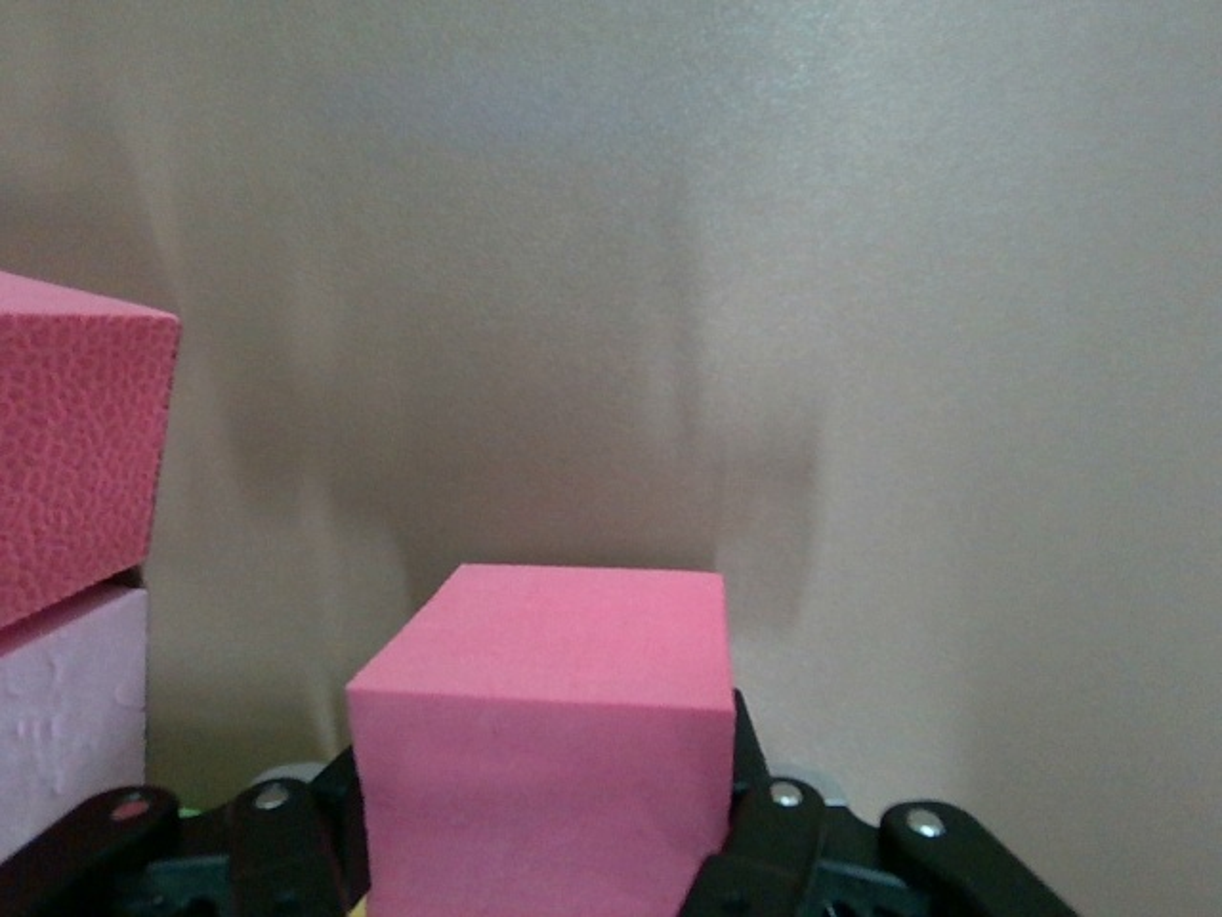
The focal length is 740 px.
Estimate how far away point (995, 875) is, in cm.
9.5
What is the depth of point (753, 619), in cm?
17.4
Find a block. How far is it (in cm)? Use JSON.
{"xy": [545, 717], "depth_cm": 11.3}
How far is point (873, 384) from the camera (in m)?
0.164
